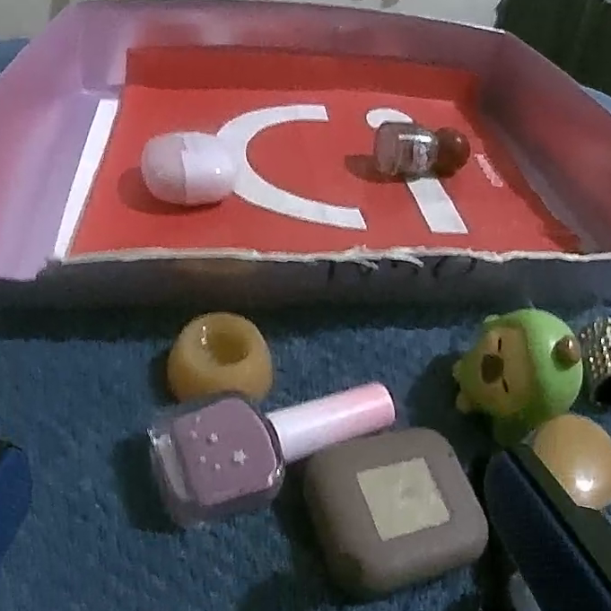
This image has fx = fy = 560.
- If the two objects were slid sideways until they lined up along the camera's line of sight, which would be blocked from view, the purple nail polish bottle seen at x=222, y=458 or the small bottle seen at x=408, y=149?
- The small bottle
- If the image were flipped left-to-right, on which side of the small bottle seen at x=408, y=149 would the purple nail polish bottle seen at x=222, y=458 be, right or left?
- Right
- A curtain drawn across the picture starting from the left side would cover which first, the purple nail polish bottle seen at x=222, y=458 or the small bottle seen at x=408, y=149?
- The purple nail polish bottle
